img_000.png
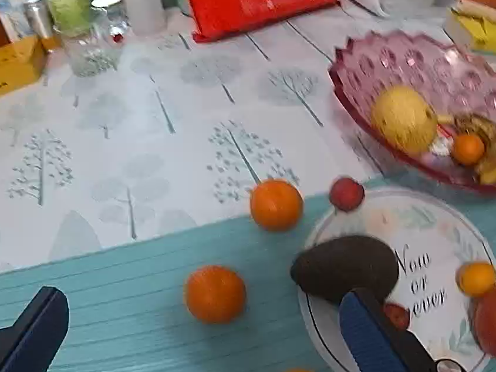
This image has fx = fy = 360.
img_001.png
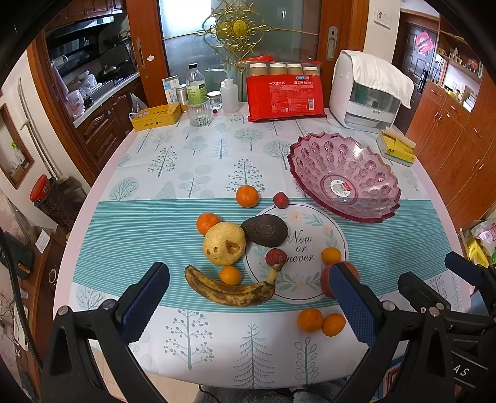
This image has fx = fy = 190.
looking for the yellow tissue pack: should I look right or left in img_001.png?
Right.
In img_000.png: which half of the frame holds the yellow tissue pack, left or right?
Left.
